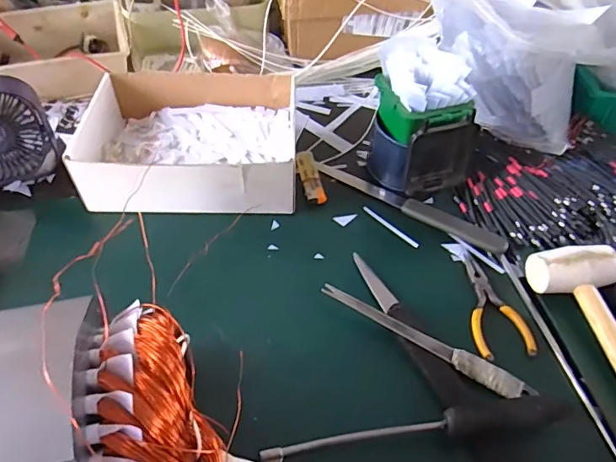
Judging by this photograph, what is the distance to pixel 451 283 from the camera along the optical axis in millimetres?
504

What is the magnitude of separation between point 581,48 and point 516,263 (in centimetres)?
23.8

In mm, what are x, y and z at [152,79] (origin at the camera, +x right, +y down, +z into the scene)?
(-204, -198, 619)

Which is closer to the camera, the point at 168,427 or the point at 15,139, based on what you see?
the point at 168,427

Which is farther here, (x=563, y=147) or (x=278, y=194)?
(x=563, y=147)

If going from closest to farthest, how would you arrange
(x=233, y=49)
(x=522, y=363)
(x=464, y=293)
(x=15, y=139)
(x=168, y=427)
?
(x=168, y=427), (x=522, y=363), (x=464, y=293), (x=15, y=139), (x=233, y=49)

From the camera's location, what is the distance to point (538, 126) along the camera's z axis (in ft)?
1.920

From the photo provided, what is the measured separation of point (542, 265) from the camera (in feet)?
1.547

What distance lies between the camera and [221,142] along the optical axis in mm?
585

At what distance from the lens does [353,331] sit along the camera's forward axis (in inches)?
17.94

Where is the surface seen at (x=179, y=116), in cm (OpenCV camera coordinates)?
(-16.8, -14.9, 61.7)

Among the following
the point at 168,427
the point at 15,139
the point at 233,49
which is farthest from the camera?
the point at 233,49

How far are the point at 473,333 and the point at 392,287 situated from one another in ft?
0.305

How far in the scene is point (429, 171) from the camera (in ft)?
1.796

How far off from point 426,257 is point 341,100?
310mm

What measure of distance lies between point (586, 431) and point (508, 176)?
29.2 centimetres

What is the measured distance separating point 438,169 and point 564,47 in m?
0.180

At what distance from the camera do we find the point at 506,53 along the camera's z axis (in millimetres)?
531

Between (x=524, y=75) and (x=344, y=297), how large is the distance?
0.333 meters

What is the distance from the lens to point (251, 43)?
2.642 ft

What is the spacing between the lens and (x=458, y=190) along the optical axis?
580 mm

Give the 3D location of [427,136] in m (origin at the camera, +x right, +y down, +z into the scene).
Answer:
(0.126, -0.099, 0.495)

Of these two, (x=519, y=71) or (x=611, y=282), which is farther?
(x=519, y=71)
